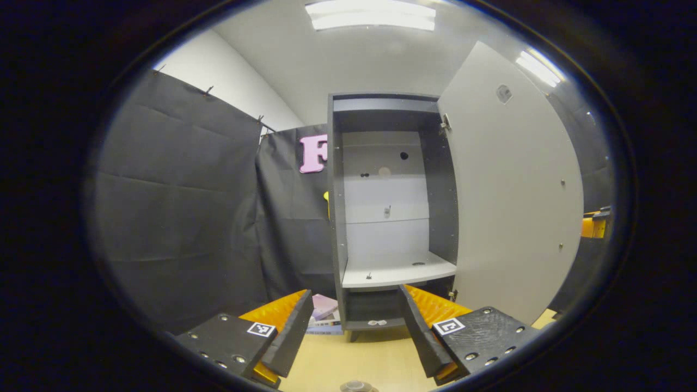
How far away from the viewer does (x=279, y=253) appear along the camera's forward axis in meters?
0.944

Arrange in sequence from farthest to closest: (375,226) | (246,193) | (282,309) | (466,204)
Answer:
(246,193) > (375,226) > (466,204) > (282,309)

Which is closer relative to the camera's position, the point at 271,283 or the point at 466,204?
the point at 466,204

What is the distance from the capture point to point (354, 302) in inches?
23.20

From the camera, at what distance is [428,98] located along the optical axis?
486 millimetres

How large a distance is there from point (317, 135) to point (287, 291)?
3.785 ft

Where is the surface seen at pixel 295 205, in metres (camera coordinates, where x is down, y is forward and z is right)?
(0.043, 0.980, -0.309)

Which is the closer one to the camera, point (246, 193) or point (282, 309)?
point (282, 309)

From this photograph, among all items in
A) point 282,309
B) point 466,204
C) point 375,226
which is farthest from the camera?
point 375,226

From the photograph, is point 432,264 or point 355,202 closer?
point 432,264

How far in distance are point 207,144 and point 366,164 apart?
1022 mm

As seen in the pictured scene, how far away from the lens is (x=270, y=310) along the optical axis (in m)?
0.091

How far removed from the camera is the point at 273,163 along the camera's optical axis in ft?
3.395

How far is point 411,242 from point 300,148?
893 millimetres

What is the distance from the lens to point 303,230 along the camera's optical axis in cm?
95.9

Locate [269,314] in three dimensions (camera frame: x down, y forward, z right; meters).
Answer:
(0.090, 0.086, -0.054)

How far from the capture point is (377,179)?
2.413 feet

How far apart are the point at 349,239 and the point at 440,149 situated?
54.2 centimetres

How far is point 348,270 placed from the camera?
557 mm

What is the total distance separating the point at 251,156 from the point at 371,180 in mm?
924

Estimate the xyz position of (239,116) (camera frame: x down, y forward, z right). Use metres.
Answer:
(-0.749, 1.050, -0.877)

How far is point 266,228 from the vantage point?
96.3cm

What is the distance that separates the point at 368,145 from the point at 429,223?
478mm
